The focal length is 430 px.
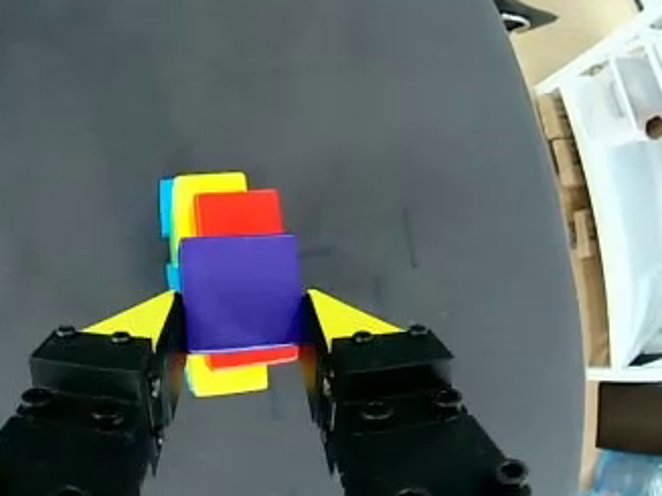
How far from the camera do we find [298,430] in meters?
0.26

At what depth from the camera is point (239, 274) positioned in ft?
0.39

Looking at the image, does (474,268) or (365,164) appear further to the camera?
(474,268)

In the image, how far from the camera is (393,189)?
0.30 metres

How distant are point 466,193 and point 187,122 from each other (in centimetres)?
21.5

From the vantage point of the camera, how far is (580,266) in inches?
57.70

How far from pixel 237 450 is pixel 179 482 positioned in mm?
44

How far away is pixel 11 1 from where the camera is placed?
0.682 feet

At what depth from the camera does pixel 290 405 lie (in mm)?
261

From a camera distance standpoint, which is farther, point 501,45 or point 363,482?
point 501,45

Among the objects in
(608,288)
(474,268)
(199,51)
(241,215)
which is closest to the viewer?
(241,215)

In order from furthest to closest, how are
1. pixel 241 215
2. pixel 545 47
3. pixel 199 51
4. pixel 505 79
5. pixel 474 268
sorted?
1. pixel 545 47
2. pixel 505 79
3. pixel 474 268
4. pixel 199 51
5. pixel 241 215

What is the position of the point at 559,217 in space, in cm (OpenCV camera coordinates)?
(21.5, -1.6, 36.3)

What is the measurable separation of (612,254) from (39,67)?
1659mm

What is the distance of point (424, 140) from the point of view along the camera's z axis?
316 millimetres

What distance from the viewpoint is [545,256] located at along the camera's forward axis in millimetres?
350

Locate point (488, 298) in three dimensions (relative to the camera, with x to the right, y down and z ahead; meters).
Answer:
(0.124, 0.045, 0.322)

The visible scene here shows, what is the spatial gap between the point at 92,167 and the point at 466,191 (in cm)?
27.0

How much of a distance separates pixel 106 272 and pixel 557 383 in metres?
0.38

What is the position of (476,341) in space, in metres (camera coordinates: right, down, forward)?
(0.113, 0.076, 0.314)

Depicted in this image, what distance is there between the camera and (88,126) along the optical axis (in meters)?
0.23

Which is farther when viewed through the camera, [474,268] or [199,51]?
[474,268]

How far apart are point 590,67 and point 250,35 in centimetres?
149.2
